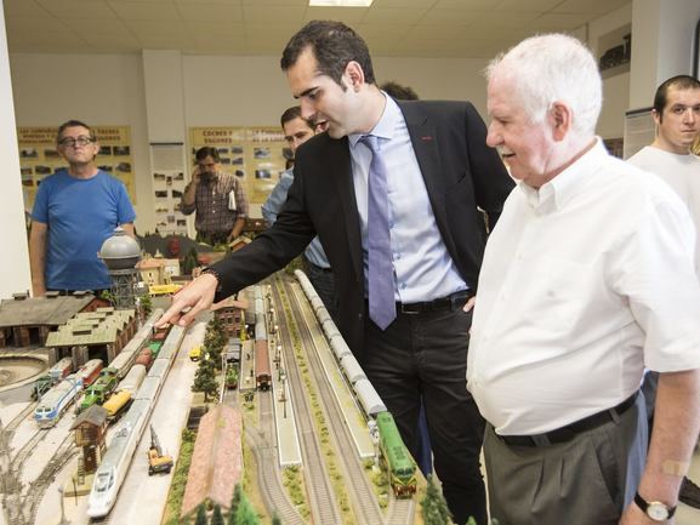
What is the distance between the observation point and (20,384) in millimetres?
2794

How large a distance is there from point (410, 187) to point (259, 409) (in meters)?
1.21

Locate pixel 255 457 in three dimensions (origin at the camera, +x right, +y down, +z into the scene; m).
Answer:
(-0.34, 0.70, 1.99)

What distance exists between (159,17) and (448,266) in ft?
25.5

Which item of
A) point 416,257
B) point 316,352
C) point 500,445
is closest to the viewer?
point 500,445

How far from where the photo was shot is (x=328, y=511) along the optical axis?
5.55 feet

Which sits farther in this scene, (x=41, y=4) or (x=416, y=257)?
(x=41, y=4)

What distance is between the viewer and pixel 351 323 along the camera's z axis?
2717 millimetres

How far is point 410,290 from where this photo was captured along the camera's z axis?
2.57m

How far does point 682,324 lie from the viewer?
1.32m

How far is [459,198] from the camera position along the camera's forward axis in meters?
2.57

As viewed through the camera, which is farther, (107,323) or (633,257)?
(107,323)

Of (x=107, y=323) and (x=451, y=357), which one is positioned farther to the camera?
(x=107, y=323)

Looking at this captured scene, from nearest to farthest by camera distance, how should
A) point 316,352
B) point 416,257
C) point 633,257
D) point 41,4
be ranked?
point 633,257 < point 416,257 < point 316,352 < point 41,4

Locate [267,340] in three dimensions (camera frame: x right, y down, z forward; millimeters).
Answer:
(-486, 458, 3256)

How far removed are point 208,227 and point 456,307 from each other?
5161mm

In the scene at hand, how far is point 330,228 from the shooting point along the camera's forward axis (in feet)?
8.77

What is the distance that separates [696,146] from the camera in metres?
4.16

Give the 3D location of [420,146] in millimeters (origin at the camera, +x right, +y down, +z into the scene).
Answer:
(326, -539, 2550)

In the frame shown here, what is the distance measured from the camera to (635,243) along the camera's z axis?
1.33 metres

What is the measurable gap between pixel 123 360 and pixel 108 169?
9.28m

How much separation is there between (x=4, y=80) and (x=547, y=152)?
18.0 feet

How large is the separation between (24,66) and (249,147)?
14.5 feet
